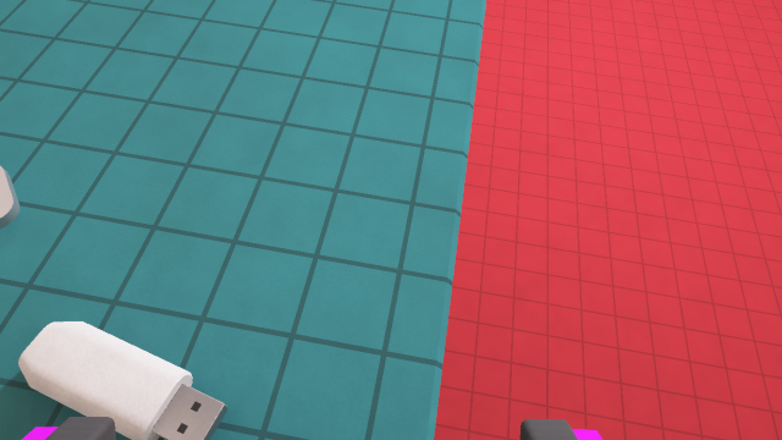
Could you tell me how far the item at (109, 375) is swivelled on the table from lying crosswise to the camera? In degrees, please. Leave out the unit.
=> 23
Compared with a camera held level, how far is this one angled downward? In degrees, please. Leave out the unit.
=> 56
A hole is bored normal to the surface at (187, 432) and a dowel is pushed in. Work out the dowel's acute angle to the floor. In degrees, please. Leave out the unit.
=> 90
